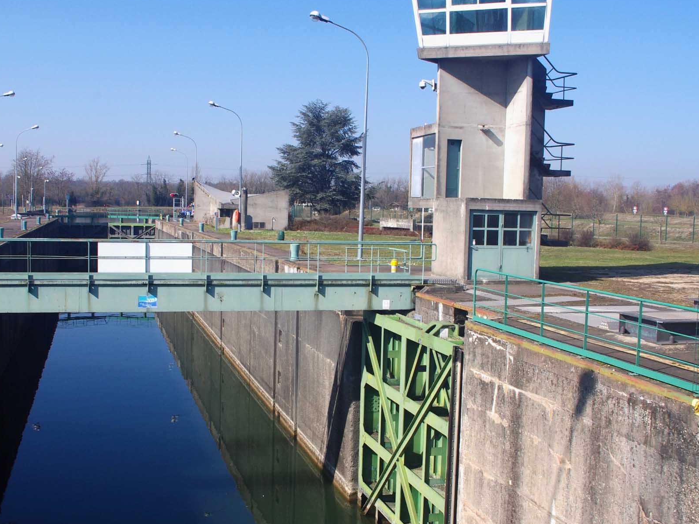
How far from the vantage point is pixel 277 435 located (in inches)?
831

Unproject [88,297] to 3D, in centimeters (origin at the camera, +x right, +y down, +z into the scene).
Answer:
(-449, 60, 1298)

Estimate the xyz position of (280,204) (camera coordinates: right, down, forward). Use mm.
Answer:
(-4143, -3449, 45974)

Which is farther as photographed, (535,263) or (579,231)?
(579,231)

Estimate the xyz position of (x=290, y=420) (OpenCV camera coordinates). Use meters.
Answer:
(-1.64, 4.36, 21.12)

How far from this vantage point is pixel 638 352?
8935 millimetres

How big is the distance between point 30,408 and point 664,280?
1877 cm

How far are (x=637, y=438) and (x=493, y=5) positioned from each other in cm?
1365

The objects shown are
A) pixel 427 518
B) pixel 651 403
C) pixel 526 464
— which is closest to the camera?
pixel 651 403

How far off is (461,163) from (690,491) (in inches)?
529

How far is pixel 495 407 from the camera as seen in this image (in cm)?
1096

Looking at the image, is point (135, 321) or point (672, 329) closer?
point (672, 329)

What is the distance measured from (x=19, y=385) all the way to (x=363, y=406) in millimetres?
15948

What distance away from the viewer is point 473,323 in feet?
38.6

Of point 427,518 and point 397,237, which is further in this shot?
point 397,237

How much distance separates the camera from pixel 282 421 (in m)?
21.8

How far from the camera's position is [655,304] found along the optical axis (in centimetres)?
955

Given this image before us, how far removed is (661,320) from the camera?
968 centimetres

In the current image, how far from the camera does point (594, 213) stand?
47.4 metres

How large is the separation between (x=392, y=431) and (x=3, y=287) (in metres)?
7.41

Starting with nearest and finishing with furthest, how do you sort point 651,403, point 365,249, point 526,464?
point 651,403, point 526,464, point 365,249

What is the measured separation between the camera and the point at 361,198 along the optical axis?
18.8 m

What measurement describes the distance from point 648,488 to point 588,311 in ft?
9.53
